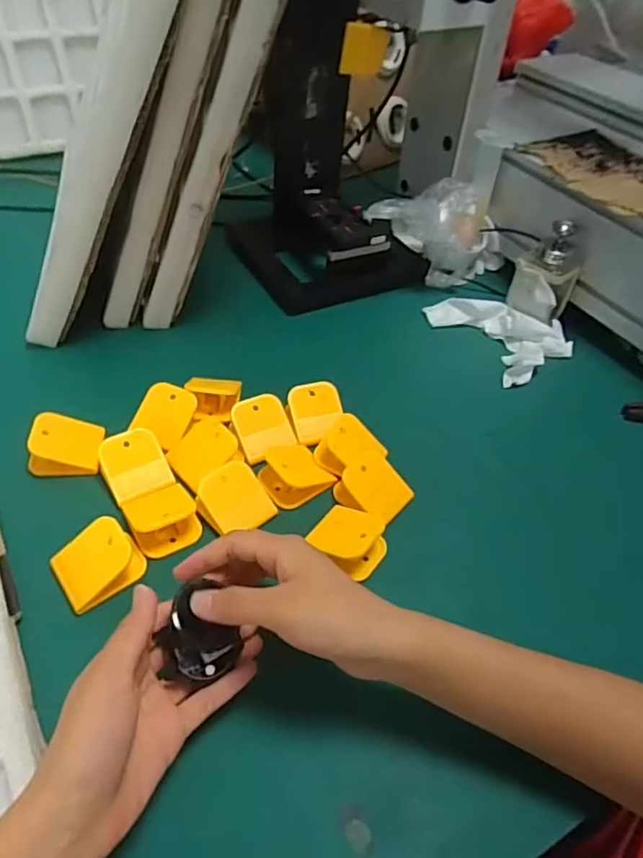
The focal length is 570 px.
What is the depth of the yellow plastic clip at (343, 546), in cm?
43.8
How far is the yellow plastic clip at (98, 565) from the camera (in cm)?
40.4
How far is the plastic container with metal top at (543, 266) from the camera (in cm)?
63.6
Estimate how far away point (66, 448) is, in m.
0.46
